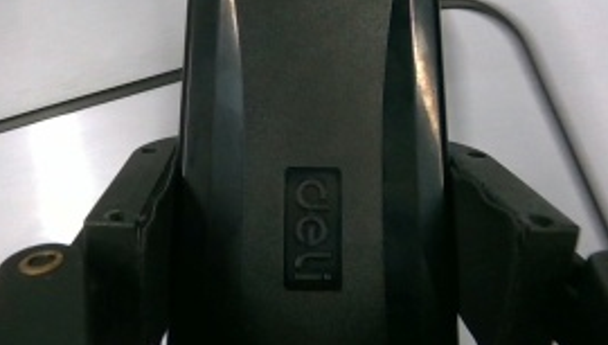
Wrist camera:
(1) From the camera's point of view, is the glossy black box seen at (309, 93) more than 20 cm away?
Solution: no
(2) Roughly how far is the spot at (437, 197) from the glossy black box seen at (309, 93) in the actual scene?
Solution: approx. 2.7 cm
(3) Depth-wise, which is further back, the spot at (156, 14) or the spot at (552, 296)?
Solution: the spot at (156, 14)
